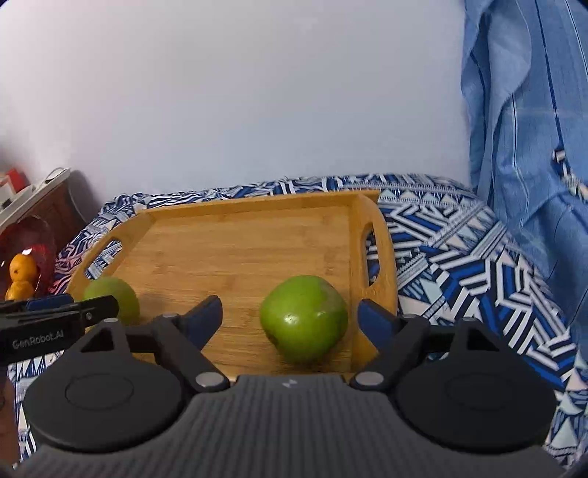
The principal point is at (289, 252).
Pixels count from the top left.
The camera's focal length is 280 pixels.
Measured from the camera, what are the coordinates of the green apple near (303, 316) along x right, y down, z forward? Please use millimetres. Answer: 7, 46, 150
